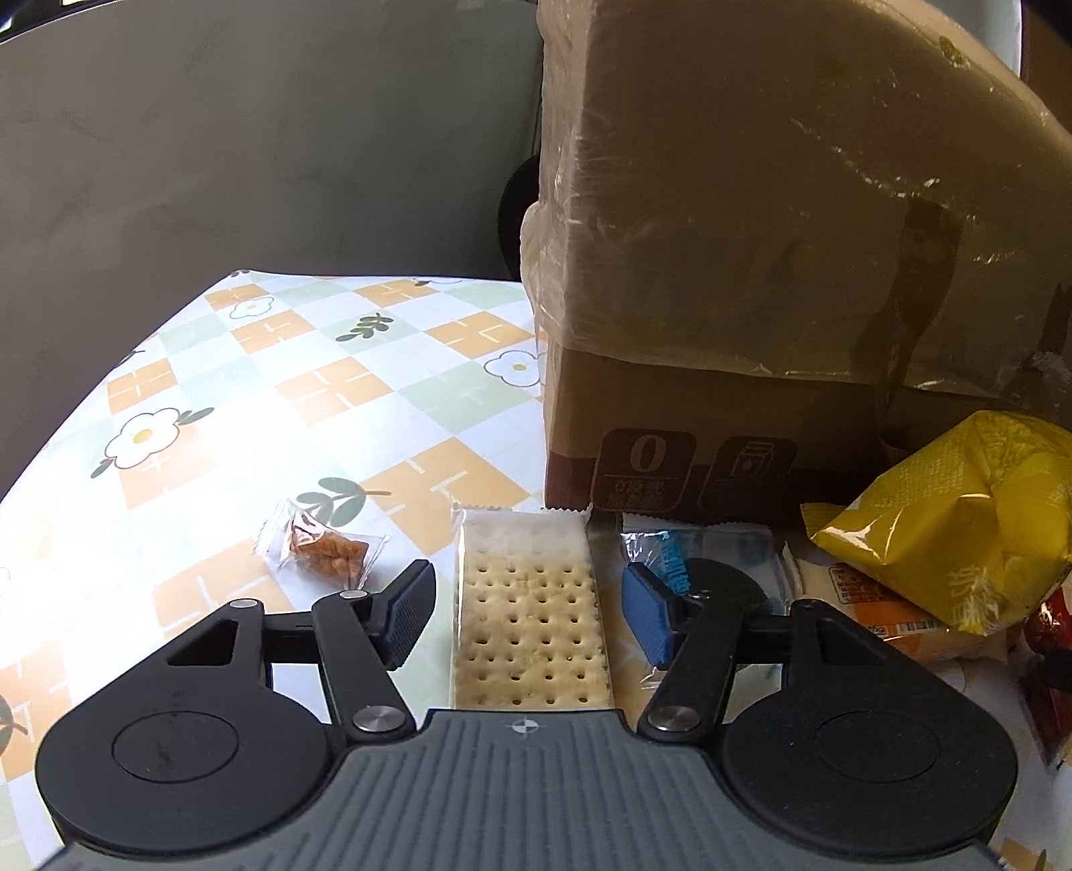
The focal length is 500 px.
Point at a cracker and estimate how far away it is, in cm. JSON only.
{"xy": [530, 617], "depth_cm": 14.7}
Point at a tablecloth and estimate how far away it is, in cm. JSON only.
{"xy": [282, 376], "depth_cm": 27.9}
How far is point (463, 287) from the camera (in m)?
0.387
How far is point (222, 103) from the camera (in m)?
0.620
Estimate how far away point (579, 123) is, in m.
0.106
